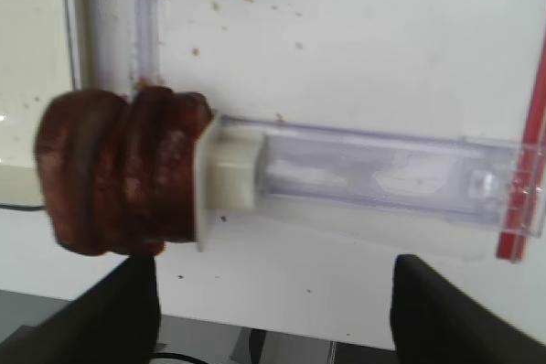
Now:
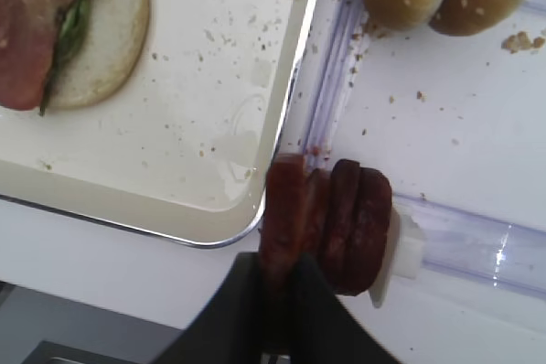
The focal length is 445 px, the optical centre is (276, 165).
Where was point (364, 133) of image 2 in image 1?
[196, 53]
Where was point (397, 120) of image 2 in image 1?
[228, 30]
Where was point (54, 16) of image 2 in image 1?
out of view
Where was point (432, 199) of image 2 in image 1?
[290, 120]
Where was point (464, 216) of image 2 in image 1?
[329, 133]
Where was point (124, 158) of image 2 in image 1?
out of view
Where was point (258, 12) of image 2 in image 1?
out of view
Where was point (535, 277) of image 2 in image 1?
[426, 193]
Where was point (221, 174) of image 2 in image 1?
hidden
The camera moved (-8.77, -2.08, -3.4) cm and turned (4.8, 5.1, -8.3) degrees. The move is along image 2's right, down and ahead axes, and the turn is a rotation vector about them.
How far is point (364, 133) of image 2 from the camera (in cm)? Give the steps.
In image 1: (196, 53)
Lens distortion: small
Without the rotation = (196, 53) rotated by (-4.8, -5.1, 8.3) degrees = (171, 77)
Parallax in x = 171 − 364 = -193 px
Pixels from centre = 171 − 276 = -105 px
Depth = (focal length × move right − pixels from centre × move ahead) / parallax = (445 × (-8.77) − (-105) × (-3.4)) / (-193) = (-3902.65 − 357) / (-193) = -4259.65 / (-193) = 22.1 cm
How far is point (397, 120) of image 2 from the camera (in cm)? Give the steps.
In image 1: (228, 30)
Lens distortion: small
Without the rotation = (228, 30) rotated by (-4.8, -5.1, 8.3) degrees = (206, 60)
Parallax in x = 206 − 397 = -191 px
Pixels from centre = 206 − 276 = -70 px
Depth = (focal length × move right − pixels from centre × move ahead) / parallax = (445 × (-8.77) − (-70) × (-3.4)) / (-191) = (-3902.65 − 238) / (-191) = -4140.65 / (-191) = 21.7 cm
